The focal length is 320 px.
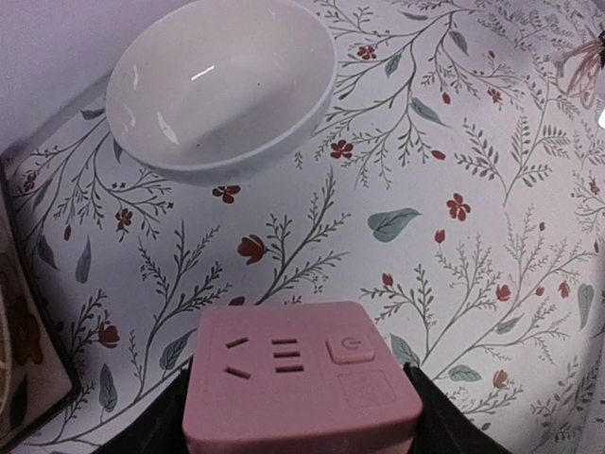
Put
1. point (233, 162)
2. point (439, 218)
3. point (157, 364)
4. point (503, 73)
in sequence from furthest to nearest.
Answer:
1. point (503, 73)
2. point (439, 218)
3. point (157, 364)
4. point (233, 162)

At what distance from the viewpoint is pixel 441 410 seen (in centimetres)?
6.5

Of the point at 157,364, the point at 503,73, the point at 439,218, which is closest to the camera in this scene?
the point at 157,364

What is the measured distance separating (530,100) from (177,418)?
302mm

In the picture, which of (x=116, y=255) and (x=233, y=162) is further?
(x=116, y=255)

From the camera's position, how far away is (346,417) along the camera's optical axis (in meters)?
0.06

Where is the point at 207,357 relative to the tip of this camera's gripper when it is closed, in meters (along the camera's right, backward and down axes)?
(-0.026, 0.013, -0.015)

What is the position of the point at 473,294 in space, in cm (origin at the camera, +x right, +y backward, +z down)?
(10.2, -16.8, 4.2)

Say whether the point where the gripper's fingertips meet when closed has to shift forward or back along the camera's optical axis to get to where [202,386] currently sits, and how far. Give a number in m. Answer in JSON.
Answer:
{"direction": "back", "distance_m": 0.023}

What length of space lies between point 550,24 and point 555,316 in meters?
0.32

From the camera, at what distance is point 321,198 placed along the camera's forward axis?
18.6 centimetres

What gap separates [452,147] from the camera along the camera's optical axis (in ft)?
0.64

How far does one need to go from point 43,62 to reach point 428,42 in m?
0.32

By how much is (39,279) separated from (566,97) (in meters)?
0.46

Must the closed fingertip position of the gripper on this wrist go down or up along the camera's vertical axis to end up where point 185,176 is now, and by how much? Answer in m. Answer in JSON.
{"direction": "up", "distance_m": 0.071}

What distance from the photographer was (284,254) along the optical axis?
17.8 cm

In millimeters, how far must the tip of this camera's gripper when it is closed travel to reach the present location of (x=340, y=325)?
23

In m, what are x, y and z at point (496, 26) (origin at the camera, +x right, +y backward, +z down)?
(0.191, -0.233, -0.191)

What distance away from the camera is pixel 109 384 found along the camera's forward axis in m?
0.16

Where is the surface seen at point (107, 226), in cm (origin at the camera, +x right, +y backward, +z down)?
(-12.5, -18.4, 0.2)

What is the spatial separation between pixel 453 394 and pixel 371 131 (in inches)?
6.63

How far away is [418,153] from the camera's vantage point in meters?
0.19

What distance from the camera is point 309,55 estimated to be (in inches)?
6.11

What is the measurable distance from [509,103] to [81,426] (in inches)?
15.16

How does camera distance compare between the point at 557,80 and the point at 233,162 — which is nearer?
the point at 233,162

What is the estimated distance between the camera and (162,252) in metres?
0.18
